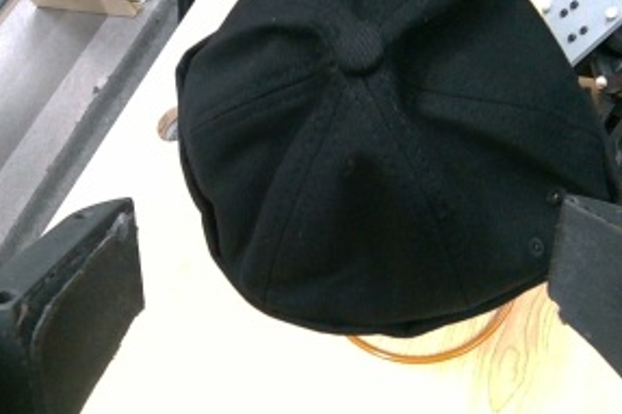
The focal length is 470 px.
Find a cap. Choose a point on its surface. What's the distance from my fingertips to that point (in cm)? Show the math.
Where the fingertips would meet: at (335, 222), depth: about 11.4 cm
Cap: at (391, 135), depth: about 15.7 cm
Ahead = object depth - fingertip depth = 15.7 - 11.4 = 4.3 cm
Right of the fingertips: about 2.2 cm
Down from the fingertips: about -2.6 cm
Total distance = sqrt(ahead^2 + right^2 + down^2) = sqrt(4.3^2 + 2.2^2 + (-2.6)^2) = 5.5 cm
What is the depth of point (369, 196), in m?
0.164
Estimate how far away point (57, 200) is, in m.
1.465
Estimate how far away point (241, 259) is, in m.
0.205
